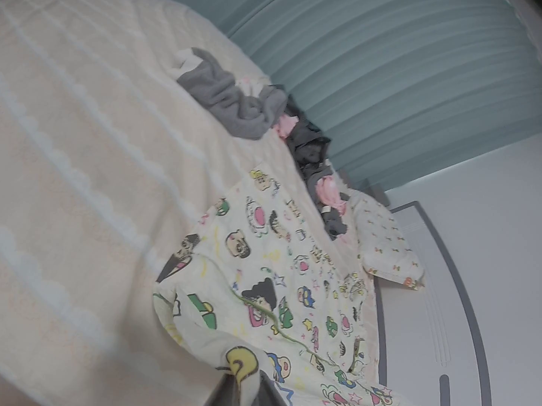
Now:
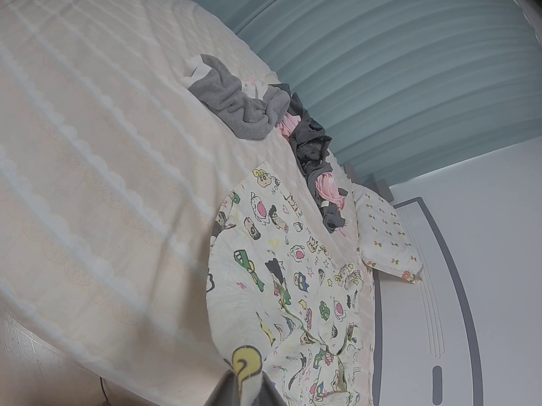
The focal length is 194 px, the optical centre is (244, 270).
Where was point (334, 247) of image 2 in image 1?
[337, 255]
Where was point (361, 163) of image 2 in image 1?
[355, 168]
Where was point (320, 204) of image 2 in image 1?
[321, 209]
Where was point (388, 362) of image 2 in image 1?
[393, 373]
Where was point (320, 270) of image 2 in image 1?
[326, 282]
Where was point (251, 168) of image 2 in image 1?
[247, 169]
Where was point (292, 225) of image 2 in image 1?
[294, 233]
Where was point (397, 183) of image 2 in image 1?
[392, 187]
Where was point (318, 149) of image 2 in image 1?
[317, 151]
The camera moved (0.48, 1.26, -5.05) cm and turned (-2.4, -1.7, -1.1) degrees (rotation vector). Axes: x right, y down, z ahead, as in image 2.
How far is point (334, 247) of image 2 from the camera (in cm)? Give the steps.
In image 1: (337, 255)
Lens distortion: too large to triangulate
Estimated depth ≈ 57.8 cm
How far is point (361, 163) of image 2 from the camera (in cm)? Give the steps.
In image 1: (355, 168)
Lens distortion: too large to triangulate
Estimated depth ≈ 136.2 cm
